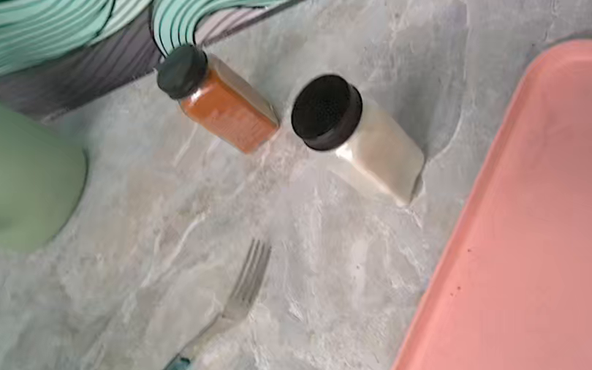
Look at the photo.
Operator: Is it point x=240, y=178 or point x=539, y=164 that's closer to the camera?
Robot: Point x=539, y=164 sits closer.
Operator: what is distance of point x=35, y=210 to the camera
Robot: Somewhere near 574 mm.
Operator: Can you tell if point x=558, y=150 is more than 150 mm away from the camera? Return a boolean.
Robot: True
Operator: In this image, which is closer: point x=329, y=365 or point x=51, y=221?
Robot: Going with point x=329, y=365.
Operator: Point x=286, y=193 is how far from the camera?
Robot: Estimated at 409 mm.
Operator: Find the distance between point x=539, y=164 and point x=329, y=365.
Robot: Just about 181 mm.
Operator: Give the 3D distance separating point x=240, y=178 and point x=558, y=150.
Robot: My estimate is 264 mm.
